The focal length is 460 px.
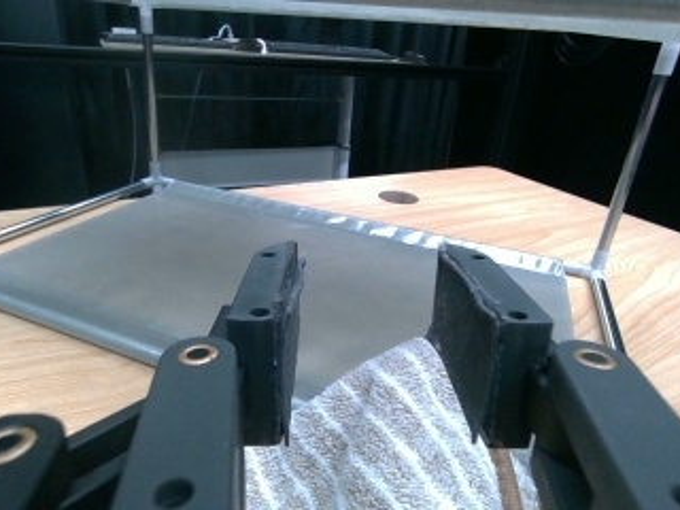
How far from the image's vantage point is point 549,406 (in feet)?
0.23

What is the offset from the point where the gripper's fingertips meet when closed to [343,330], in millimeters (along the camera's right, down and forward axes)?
(-4, 43, 198)

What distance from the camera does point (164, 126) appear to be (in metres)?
1.72

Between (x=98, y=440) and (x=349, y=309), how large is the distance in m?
0.28

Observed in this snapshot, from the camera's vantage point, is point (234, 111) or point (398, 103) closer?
point (234, 111)

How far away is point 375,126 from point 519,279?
2.08 metres

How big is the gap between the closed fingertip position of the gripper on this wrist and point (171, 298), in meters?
0.25

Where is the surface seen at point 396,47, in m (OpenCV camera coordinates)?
(0.262, -0.971, 2.171)

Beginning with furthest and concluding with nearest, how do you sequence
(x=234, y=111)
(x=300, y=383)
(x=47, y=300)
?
(x=234, y=111)
(x=47, y=300)
(x=300, y=383)

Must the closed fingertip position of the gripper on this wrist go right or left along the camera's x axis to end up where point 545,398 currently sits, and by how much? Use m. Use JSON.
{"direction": "right", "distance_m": 0.025}

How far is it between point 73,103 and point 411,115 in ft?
5.28

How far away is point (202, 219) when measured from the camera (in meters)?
0.46

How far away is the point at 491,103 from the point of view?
4.892ft

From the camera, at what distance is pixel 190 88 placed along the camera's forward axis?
1.74 metres

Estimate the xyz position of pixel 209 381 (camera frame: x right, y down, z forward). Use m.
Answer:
(-0.018, 0.017, 0.062)

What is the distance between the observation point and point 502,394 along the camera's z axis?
7.6 cm

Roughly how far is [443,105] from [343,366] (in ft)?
7.94

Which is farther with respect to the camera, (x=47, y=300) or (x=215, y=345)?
(x=47, y=300)

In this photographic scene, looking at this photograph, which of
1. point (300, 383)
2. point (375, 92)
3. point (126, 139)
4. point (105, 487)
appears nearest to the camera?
point (105, 487)

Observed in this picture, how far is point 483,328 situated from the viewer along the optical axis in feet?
0.26

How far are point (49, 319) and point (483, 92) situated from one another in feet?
4.78

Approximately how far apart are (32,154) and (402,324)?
1544 millimetres

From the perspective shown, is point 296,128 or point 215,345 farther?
point 296,128

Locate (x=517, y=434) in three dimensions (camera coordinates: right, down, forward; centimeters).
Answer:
(3.0, 3.0, 7.8)

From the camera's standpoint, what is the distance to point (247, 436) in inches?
3.02

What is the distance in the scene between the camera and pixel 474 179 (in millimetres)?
682

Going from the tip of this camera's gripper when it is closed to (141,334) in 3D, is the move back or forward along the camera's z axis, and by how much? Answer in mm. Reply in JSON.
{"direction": "forward", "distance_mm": 173}
